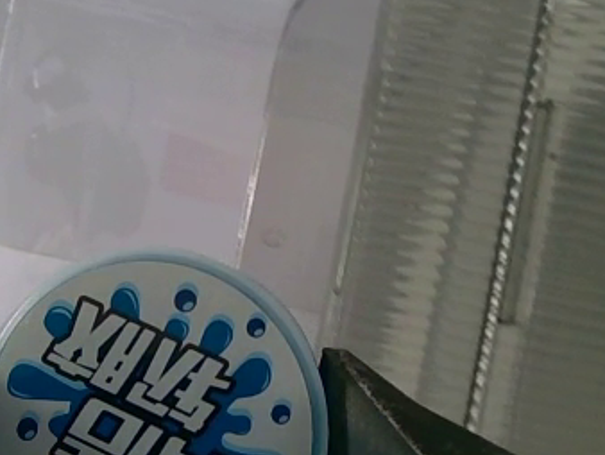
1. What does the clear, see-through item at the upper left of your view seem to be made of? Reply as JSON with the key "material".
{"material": "plastic"}
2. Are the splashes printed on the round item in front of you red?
No, the splashes on the round item are blue.
3. Q: distance between the round blue-splash container near x=147, y=448 and the surface at x=525, y=420?
5.3 inches
4. Is the round blue-splash container near x=147, y=448 further back in the scene than the surface at x=564, y=443? Write 1 for yes and 0 for no.
0
5. Which of these two is further from the camera: the surface at x=204, y=403, the surface at x=525, y=420?
The surface at x=525, y=420
6. I want to know how far the surface at x=400, y=70 is from the camera.
8.4 inches
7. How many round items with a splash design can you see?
There is one round item with a splash design.
